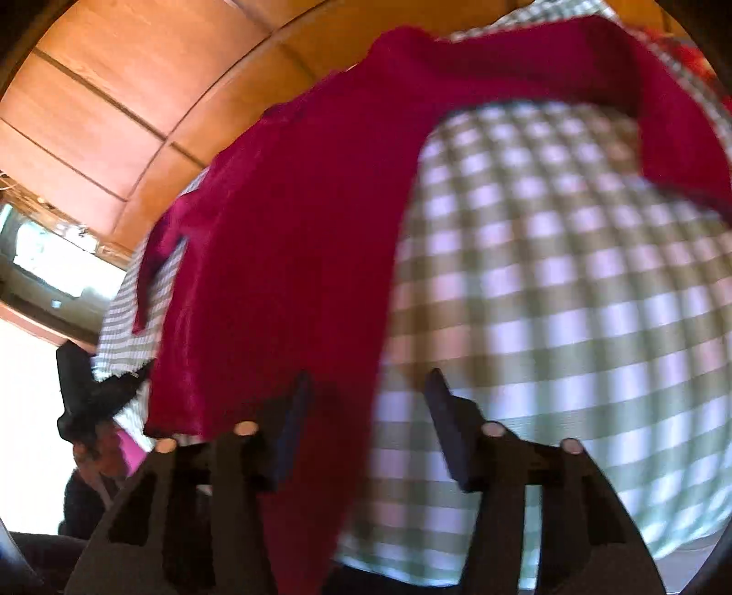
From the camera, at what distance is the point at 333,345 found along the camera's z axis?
0.450 feet

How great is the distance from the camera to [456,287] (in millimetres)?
131

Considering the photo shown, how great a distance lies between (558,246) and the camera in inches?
4.41

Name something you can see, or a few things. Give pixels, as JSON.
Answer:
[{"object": "red garment", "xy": [293, 256]}]

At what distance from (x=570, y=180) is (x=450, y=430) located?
155 millimetres

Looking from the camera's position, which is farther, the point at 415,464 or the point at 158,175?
the point at 158,175

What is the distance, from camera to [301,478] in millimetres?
109

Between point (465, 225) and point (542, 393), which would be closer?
point (542, 393)

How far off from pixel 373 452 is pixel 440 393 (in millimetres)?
49

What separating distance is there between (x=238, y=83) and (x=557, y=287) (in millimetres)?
666

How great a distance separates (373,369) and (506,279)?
0.253ft

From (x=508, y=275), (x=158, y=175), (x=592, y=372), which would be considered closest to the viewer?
(x=592, y=372)

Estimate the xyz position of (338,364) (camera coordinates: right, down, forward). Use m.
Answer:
(-0.013, 0.029, 0.135)

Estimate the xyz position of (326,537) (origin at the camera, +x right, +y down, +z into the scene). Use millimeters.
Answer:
(-19, 117, 105)

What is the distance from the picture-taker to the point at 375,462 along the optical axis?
116 millimetres

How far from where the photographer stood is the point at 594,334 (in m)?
0.091

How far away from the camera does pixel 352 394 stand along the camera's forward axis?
0.428 feet

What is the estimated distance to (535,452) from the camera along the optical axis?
0.066m
